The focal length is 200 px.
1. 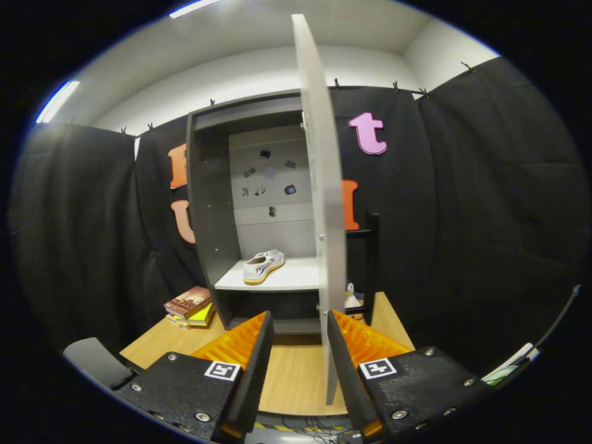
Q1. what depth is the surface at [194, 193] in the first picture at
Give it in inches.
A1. 20.6 inches

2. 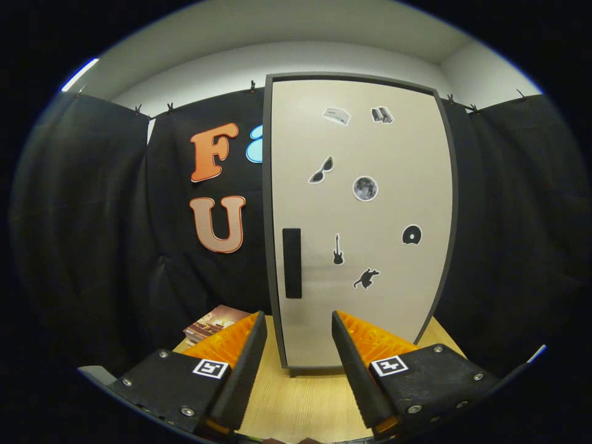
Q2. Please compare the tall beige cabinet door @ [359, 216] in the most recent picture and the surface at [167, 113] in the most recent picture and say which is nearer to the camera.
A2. The tall beige cabinet door @ [359, 216] in the most recent picture

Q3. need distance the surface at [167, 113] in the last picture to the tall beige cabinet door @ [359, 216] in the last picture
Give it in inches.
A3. 50.1 inches

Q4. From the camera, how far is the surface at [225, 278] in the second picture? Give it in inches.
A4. 36.3 inches

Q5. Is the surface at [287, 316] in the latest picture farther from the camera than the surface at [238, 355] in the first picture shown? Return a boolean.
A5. True

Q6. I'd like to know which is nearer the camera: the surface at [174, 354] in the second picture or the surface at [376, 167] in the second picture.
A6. The surface at [174, 354] in the second picture

